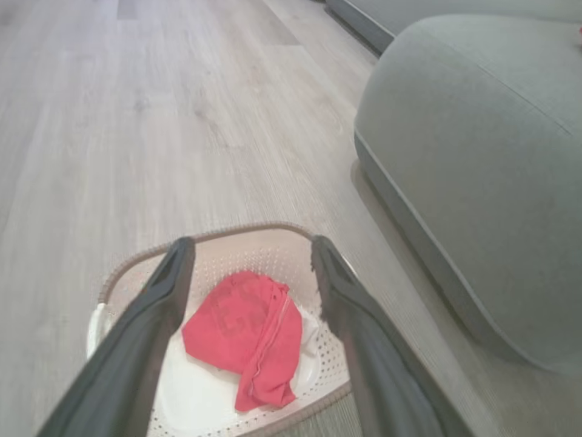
Prompt: Guess how far the grey-green seat near x=482, y=121 is from the lens. (in cm) Reply in plain English.
Response: Somewhere near 39.9 cm.

Prompt: Which is closer to the camera if you compare point x=532, y=306 and point x=348, y=83? Reply in plain English.
Response: That's point x=532, y=306.

Prompt: is point x=9, y=71 nearer to camera compared to the cream basket near x=216, y=239
(Y/N)
Response: N

Prompt: Ranking point x=143, y=113 and point x=490, y=68 by distance from the camera, which comes out farther? Reply in plain English.
Response: It would be point x=143, y=113.

Prompt: Estimate the distance from the camera to point x=256, y=301. (in cm) Reply in plain English.
Response: It's about 43.9 cm away.

